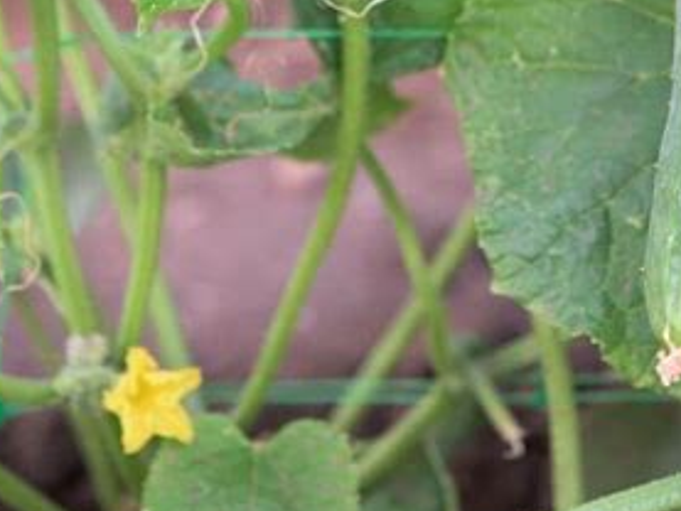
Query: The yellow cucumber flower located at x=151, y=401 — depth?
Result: 85 cm
